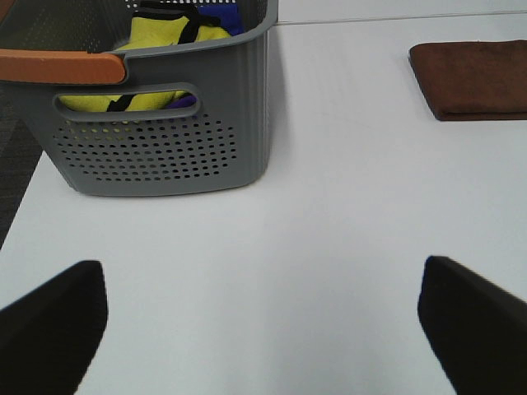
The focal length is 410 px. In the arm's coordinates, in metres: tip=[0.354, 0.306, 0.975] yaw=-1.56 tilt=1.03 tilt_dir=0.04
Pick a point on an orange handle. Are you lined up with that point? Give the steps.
Orange handle: pixel (62, 67)
Spot straight below the gripper: below the picture
Offset right in the picture ≈ -0.145 m
Offset up in the picture ≈ 0.196 m
Picture right, in the arm's axes = (cos(yaw), sin(yaw)) = (cos(-1.56), sin(-1.56)) = (0.011, -1.000)
Picture up, in the arm's axes = (-sin(yaw), cos(yaw)) = (1.000, 0.011)
Move = offset right · picture right + offset up · picture up = -0.145 · (0.011, -1.000) + 0.196 · (1.000, 0.011) = (0.194, 0.147) m
Goal = tip + move = (0.354, 0.306) + (0.194, 0.147) = (0.548, 0.453) m
Length of the move = √(0.194² + 0.147²) = 0.243 m
Lined up (within 0.02 m)? 0.243 ≥ 0.02, so no
